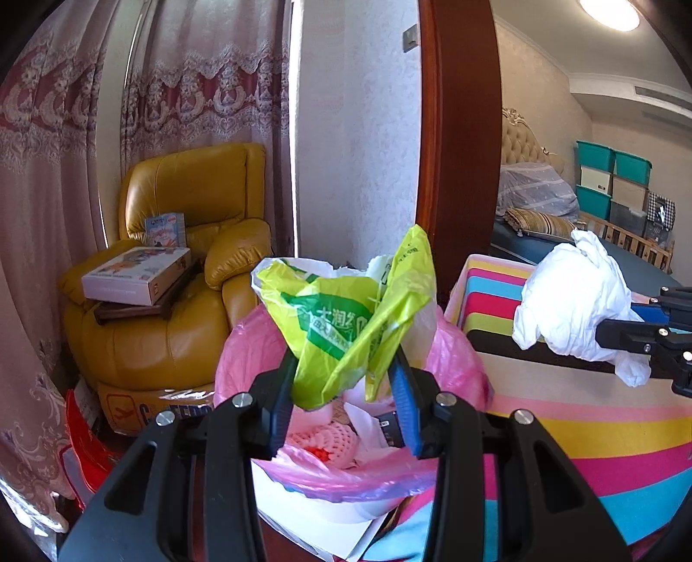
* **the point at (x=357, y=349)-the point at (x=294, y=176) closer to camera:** the point at (x=357, y=349)
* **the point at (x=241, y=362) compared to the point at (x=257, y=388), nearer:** the point at (x=257, y=388)
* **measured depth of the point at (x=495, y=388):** 0.227m
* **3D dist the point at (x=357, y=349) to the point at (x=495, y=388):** 0.220m
